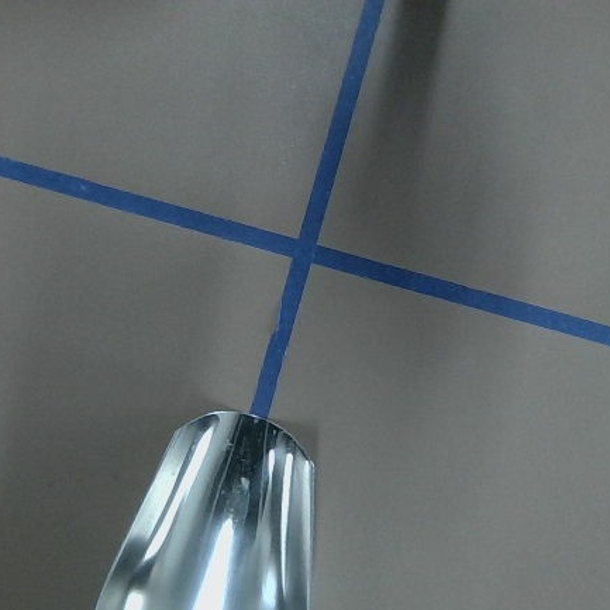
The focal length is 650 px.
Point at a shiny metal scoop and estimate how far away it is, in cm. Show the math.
Location: (204, 598)
Endpoints: (125, 541), (310, 550)
Size in the image = sqrt((310 - 125)^2 + (550 - 541)^2) = 185 px
Actual size ≈ 8.8 cm
Depth = focal length * actual size / size in the image = 650 * 8.8 / 185 = 30.9 cm
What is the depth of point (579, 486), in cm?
33.7
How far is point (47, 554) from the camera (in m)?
0.329
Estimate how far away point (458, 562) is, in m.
0.335
